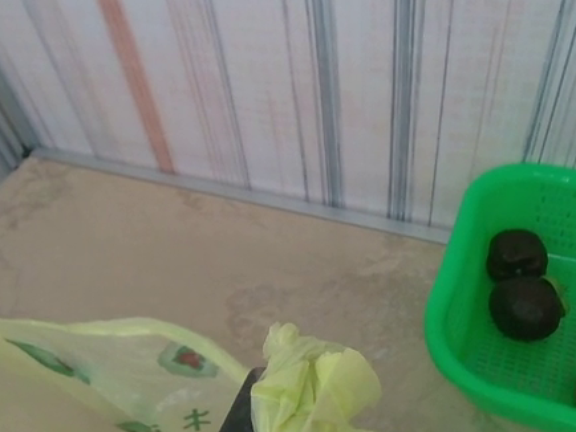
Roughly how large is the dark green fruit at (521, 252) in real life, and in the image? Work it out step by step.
Actual span ≈ 5.3 cm
Edges: (488, 257), (545, 250)
Span in the image = √((545 − 488)² + (257 − 250)²) = 57 px
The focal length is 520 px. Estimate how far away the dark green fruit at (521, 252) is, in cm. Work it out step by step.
Depth = focal length × actual span / span in the image = 520 × 5.3 / 57 = 48.4 cm
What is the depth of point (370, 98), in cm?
55.7
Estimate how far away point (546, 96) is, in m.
0.476
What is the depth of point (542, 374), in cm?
47.0
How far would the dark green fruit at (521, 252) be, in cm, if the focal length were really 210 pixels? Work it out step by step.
Depth = focal length × actual span / span in the image = 210 × 5.3 / 57 = 19.5 cm
